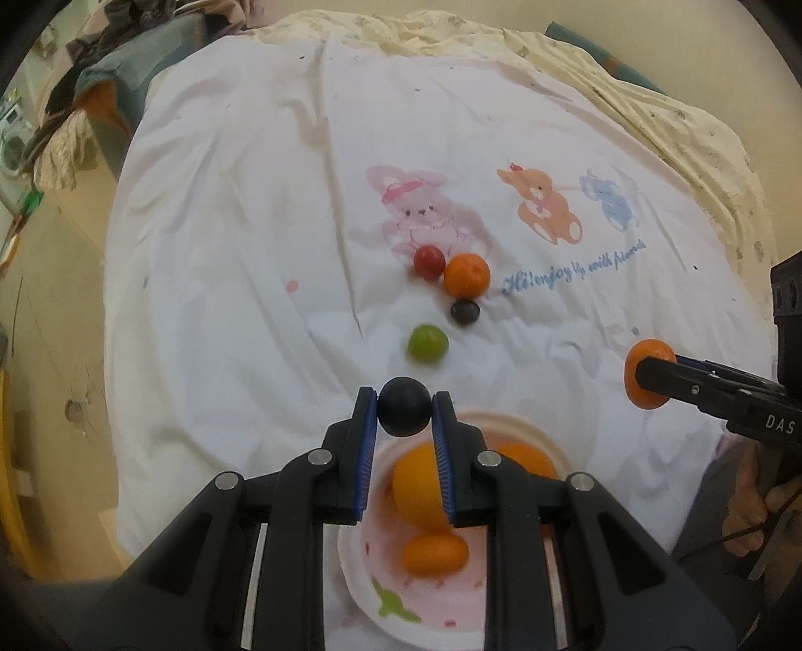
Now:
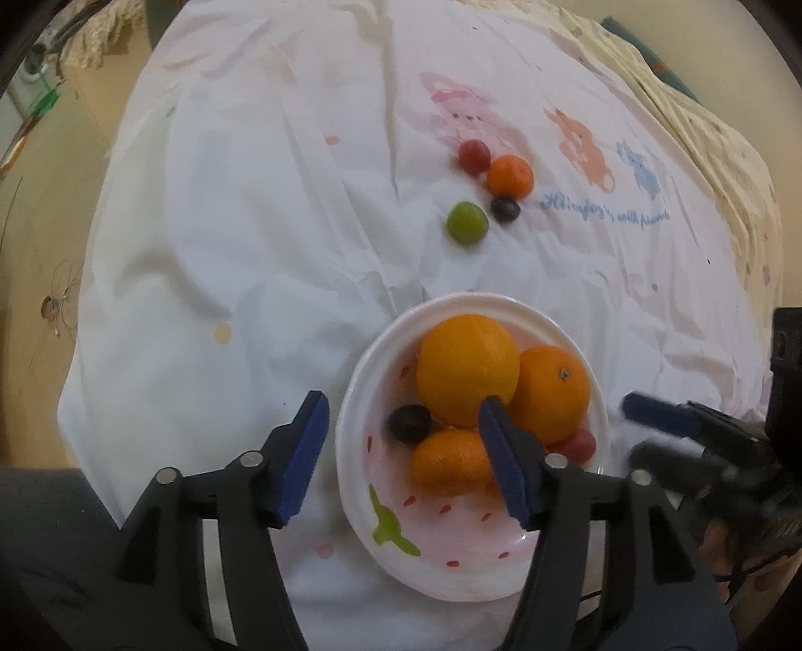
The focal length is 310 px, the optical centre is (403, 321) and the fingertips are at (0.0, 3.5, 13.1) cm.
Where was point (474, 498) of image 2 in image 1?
[465, 572]
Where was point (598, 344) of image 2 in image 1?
[574, 418]
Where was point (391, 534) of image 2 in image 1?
[394, 608]
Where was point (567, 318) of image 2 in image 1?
[538, 404]
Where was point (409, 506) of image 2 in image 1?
[408, 586]
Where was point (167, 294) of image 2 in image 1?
[190, 459]
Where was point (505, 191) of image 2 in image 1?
[462, 295]
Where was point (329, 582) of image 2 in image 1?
[351, 644]
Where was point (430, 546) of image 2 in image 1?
[428, 613]
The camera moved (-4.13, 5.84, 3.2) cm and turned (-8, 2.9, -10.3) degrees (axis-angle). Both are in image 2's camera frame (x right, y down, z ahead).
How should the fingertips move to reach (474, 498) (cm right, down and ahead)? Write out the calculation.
In image 1: (465, 572)
Lens distortion: too large to triangulate
Estimated depth ≈ 16.9 cm
Right of the camera ≈ 4.5 cm
Down from the camera ≈ 11.2 cm
From the fingertips = (right, down, depth) - fingertips = (4.5, 11.2, 16.9) - (0.0, 3.5, 13.1) = (4.5, 7.7, 3.8) cm
Is that point where the fingertips would close? no
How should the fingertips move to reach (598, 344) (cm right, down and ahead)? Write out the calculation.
In image 1: (574, 418)
Lens distortion: too large to triangulate
Estimated depth ≈ 23.2 cm
Right of the camera ≈ 17.1 cm
Down from the camera ≈ 2.0 cm
From the fingertips = (right, down, depth) - fingertips = (17.1, 2.0, 23.2) - (0.0, 3.5, 13.1) = (17.1, -1.5, 10.1) cm
Is that point where the fingertips would close? no
